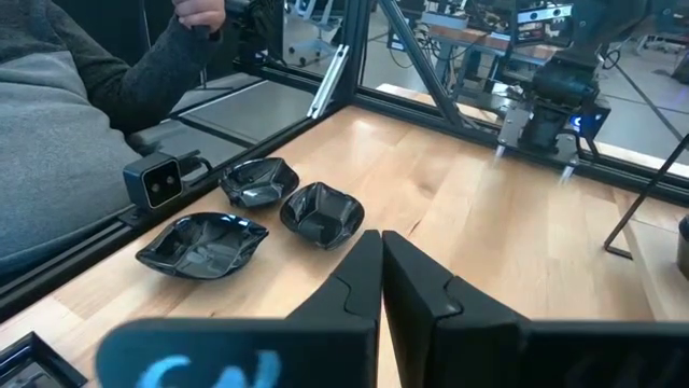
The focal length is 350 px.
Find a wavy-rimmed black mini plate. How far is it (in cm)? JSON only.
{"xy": [205, 247], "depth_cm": 31.6}
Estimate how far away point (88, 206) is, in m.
0.512
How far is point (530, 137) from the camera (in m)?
0.581
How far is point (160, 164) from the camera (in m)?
0.351
